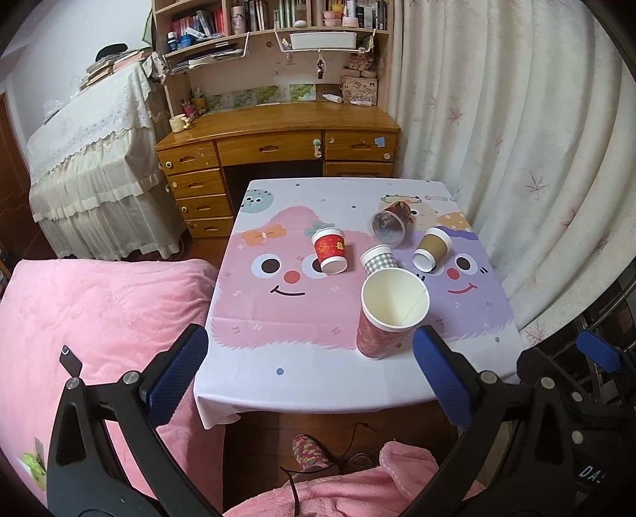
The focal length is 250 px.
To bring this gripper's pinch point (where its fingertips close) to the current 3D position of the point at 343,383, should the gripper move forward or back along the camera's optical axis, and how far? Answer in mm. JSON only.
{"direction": "forward", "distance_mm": 276}

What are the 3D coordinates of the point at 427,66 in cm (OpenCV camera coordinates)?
(50.3, -82.1, 75.3)

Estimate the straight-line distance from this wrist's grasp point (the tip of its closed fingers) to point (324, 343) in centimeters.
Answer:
36.4

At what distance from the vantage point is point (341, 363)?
1.421 ft

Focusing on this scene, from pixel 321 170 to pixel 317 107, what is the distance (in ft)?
1.771

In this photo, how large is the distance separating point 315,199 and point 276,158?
2.169ft

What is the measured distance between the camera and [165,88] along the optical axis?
1196mm

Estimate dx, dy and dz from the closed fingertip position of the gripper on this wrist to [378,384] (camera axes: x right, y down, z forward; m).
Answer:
(0.123, 0.215, 0.271)

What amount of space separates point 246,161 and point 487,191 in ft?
4.016

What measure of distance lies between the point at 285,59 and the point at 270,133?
91.3cm

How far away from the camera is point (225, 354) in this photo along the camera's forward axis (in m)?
0.442

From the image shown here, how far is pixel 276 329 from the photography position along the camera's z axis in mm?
484

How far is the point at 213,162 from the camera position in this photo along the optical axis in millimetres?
1314

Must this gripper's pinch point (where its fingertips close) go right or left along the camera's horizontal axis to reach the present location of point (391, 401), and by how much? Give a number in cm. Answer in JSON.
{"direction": "right", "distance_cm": 14.7}

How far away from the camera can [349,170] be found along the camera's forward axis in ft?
4.429

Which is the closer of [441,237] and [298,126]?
[441,237]

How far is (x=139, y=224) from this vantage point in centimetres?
151.1

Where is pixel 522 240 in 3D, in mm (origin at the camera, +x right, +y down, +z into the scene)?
(570, -31, 481)

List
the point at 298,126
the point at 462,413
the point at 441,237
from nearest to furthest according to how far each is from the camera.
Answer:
1. the point at 462,413
2. the point at 441,237
3. the point at 298,126

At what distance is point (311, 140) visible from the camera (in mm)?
1227

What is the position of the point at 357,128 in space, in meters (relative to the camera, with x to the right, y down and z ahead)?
(0.238, -0.666, 1.176)

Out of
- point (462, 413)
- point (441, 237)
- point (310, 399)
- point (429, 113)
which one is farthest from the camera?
point (429, 113)

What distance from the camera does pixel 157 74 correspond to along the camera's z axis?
105.2 cm

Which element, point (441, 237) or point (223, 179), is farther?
point (223, 179)

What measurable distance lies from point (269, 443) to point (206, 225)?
4.789 feet

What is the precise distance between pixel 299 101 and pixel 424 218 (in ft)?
4.954

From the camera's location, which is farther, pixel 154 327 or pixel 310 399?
pixel 154 327
